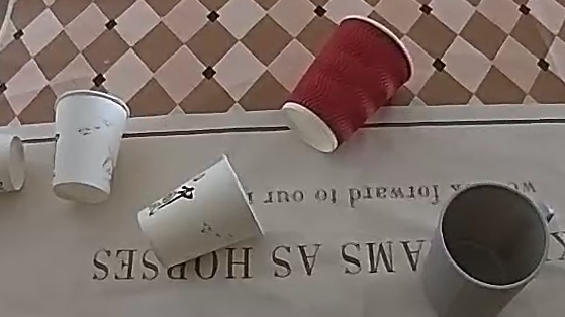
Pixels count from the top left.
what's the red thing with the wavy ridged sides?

a paper cup

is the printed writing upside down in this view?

yes, the writing appears upside down.

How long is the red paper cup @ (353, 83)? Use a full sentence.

The estimated length of the red paper cup @ (353, 83) is 12.6 cm.

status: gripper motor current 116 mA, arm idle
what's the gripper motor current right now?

the gripper motor current is 116 mA.

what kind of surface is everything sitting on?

it's a pale surface with printed lettering and a brown and beige diamond pattern.

